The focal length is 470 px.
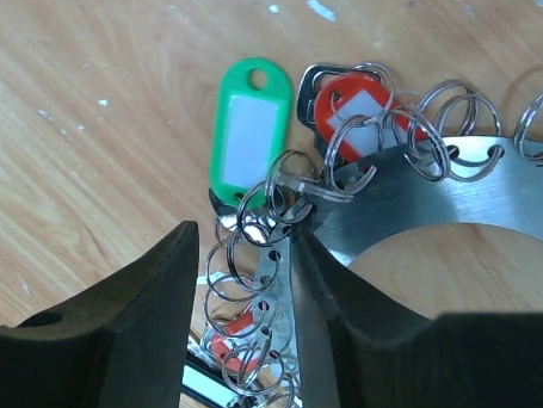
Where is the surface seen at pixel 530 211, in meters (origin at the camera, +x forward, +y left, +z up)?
(0.132, -0.073, -0.002)

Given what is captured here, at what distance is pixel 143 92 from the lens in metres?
0.15

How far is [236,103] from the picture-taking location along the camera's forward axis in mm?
138

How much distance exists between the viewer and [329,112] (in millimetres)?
133

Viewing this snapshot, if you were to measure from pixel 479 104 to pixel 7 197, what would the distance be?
0.17m

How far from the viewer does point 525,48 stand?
11.7 cm

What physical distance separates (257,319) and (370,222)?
0.196ft

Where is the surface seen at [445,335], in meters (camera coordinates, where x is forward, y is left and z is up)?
(0.036, -0.013, -0.010)

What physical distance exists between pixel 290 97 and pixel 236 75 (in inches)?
0.68

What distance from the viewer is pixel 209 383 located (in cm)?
20.0

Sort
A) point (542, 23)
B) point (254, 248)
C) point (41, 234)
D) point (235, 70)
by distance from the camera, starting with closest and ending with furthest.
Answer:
point (542, 23) → point (235, 70) → point (254, 248) → point (41, 234)

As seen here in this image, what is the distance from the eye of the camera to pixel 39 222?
0.19 m

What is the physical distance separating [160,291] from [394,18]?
91mm

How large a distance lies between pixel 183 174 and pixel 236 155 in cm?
2.4

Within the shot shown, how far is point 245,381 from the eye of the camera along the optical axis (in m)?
0.19

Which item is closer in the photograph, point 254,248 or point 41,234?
point 254,248

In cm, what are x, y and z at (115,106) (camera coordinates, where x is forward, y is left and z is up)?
(15.3, 5.3, 3.3)

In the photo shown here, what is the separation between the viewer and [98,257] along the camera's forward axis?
0.614 feet

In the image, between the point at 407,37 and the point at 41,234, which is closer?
the point at 407,37

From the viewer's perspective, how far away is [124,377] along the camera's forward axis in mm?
72

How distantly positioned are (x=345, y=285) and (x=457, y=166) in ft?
0.19

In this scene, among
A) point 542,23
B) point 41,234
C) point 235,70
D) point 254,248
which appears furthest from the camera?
point 41,234

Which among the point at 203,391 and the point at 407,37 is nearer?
the point at 407,37
